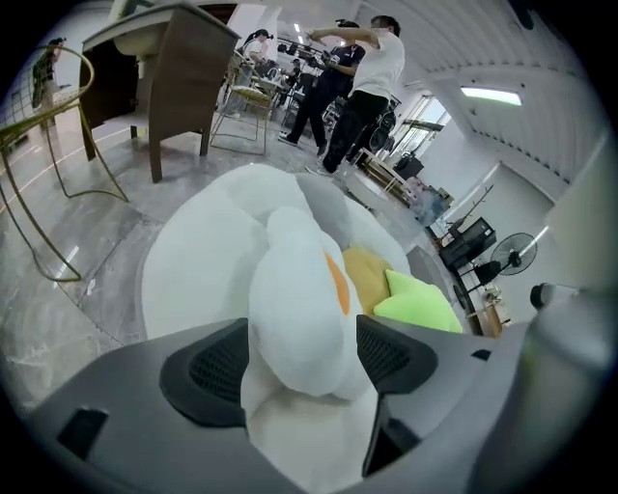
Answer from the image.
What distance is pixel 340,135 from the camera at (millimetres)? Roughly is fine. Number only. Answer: 1041
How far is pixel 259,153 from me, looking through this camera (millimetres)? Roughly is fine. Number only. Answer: 1094
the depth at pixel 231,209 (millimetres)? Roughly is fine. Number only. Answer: 176
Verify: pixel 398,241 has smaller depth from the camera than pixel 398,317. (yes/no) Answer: No.
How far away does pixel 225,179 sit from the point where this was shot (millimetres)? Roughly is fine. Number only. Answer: 208
